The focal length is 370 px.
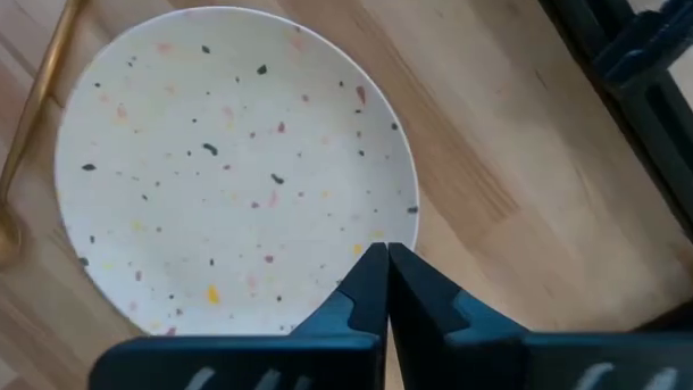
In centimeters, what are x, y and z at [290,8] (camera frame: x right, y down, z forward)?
(-2.8, -9.2, 18.2)

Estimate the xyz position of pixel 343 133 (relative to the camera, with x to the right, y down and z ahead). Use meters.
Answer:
(-0.001, -0.032, 0.195)

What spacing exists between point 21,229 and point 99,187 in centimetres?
7.1

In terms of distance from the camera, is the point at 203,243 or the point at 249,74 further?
the point at 203,243

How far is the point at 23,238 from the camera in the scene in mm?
231

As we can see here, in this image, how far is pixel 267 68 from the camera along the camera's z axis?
0.190 m

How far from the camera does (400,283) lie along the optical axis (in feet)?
0.271

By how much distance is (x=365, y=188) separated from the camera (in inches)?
7.95

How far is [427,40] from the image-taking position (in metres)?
0.180

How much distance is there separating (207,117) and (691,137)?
24.5cm

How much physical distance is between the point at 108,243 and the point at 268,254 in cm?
9.4

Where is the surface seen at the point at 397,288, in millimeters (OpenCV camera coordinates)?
(12, 22, 86)

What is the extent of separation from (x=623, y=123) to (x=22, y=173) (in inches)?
13.18

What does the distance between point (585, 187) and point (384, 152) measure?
0.107 m

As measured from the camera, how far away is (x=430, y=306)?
0.221 feet

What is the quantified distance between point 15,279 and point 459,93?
297 mm

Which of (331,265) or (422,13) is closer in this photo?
(422,13)

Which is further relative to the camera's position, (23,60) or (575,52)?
(23,60)

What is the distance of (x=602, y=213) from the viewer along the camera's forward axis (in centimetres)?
19.3

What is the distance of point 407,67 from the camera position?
7.24 inches

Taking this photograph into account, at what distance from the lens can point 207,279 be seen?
22.2cm
